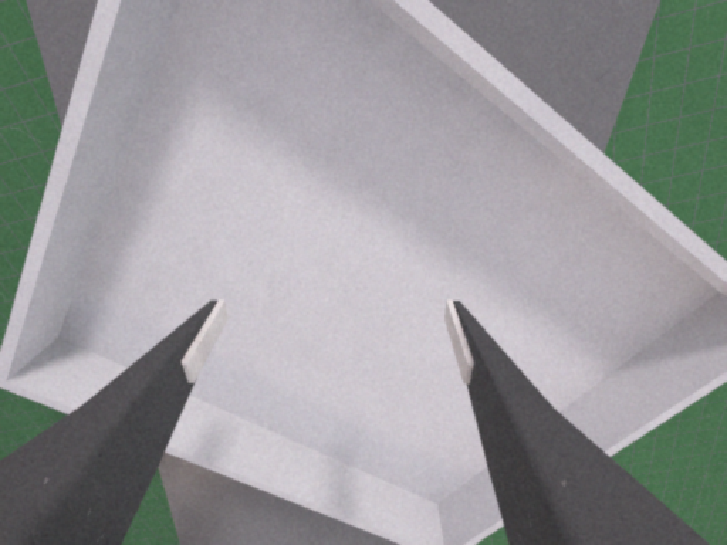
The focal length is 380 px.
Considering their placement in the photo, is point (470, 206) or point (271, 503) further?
point (271, 503)

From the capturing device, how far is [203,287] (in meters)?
0.202

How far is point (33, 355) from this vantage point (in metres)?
0.201

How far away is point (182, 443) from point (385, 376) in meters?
0.123

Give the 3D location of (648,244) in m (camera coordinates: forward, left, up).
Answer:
(0.187, -0.142, 0.014)

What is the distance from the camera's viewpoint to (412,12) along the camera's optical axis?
0.373 feet

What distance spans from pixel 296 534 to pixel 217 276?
25.4 centimetres

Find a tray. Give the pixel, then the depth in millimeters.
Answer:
[350, 253], 192 millimeters

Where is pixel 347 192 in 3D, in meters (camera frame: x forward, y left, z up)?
(0.177, 0.008, 0.038)

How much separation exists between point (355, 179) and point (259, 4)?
0.248 ft

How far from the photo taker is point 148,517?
0.316 metres

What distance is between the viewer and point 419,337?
216 mm

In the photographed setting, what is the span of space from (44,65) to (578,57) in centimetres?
22.0

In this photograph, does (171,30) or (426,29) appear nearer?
(426,29)

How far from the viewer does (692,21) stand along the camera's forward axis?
0.149m

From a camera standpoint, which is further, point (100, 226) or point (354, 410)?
point (354, 410)

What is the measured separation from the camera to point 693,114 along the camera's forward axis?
0.539ft

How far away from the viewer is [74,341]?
22.1 centimetres
